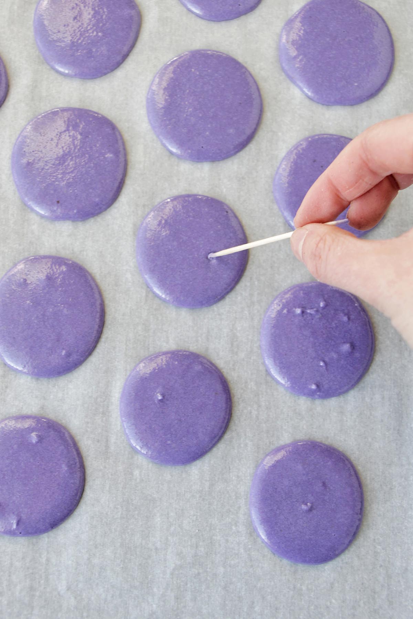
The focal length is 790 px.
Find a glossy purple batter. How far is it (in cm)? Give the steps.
Location: (306, 501)
Edge pixels: (298, 441), (314, 563)
Span in pixels = √((314 - 298)² + (563 - 441)²) = 123 px
Actual span ≈ 4.4 cm
Depth = focal length · actual span / span in pixels = 790 · 4.4 / 123 = 28.3 cm
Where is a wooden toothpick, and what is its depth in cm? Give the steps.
Location: (265, 241)
Edge pixels: (208, 256), (347, 219)
Span in pixels = √((347 - 208)² + (256 - 219)²) = 144 px
Actual span ≈ 5.1 cm
Depth = focal length · actual span / span in pixels = 790 · 5.1 / 144 = 28.0 cm
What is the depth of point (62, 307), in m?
0.29
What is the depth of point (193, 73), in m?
0.31
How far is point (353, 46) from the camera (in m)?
0.31
